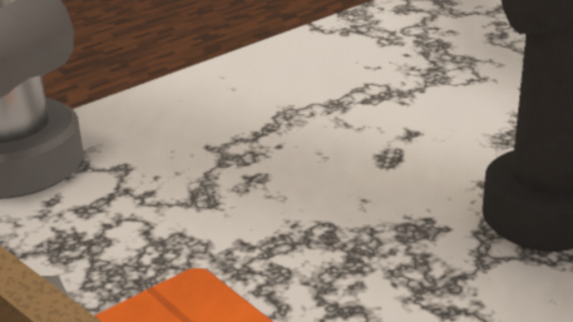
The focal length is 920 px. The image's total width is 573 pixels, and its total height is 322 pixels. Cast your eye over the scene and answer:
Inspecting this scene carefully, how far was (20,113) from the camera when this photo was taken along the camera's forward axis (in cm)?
64.3

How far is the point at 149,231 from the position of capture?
0.612 metres

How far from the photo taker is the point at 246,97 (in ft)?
2.542

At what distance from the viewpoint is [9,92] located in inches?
24.83

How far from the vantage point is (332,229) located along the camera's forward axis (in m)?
0.605

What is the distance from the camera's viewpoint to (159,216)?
2.056ft

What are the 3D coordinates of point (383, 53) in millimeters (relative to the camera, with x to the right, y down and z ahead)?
(90, -100, 845)

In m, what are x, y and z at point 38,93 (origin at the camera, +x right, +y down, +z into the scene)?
(-0.170, -0.047, 0.652)

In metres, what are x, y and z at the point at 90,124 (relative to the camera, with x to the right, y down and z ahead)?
(-0.153, -0.029, 0.741)

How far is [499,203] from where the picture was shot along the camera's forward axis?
576 millimetres

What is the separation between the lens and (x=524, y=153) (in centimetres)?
56.7

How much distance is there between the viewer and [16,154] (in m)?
0.636
